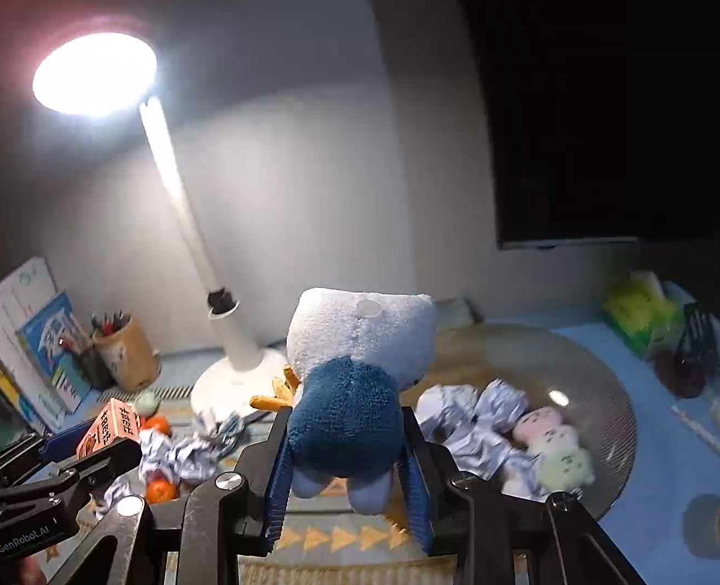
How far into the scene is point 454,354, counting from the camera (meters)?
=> roughly 0.385 m
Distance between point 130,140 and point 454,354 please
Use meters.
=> roughly 0.560 m
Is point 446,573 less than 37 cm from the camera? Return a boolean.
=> true
